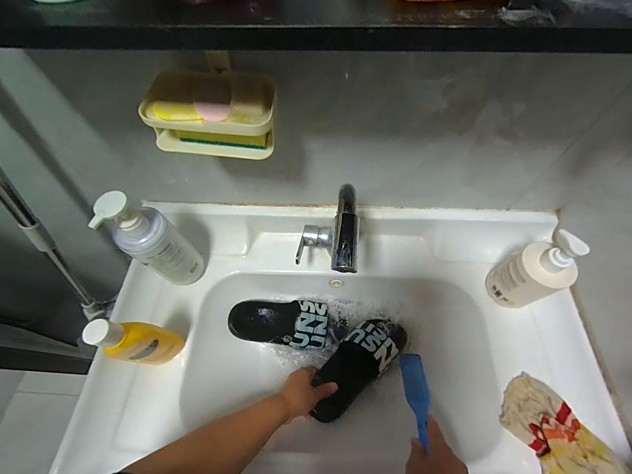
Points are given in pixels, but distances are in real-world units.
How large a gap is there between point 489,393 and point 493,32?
0.52 meters

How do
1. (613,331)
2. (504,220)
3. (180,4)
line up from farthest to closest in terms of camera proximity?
(504,220) > (613,331) > (180,4)

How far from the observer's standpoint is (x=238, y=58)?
32.9 centimetres

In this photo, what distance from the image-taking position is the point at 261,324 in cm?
60.6

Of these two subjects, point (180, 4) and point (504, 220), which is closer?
point (180, 4)

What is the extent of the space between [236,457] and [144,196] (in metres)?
0.49

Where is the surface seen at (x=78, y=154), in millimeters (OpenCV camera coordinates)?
(-401, -139, 483)

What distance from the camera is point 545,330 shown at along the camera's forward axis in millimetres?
499

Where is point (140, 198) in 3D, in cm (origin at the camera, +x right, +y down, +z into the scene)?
(-36.1, -7.9, 58.9)

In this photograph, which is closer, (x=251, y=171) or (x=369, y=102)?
(x=369, y=102)

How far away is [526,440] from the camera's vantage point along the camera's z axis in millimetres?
433

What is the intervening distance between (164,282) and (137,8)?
1.606 ft

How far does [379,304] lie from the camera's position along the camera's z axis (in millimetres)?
644

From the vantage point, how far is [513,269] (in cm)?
46.2

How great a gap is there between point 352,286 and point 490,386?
0.31m

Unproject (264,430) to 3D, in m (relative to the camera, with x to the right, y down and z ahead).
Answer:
(-0.073, 0.277, 0.408)

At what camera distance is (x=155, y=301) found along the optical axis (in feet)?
1.84

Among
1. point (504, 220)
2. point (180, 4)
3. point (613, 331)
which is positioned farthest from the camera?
point (504, 220)

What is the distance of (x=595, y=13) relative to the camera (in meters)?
0.18

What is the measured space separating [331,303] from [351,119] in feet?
1.30

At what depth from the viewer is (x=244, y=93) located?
1.010 ft

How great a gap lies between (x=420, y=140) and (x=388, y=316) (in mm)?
379

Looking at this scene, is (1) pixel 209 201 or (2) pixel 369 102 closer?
(2) pixel 369 102
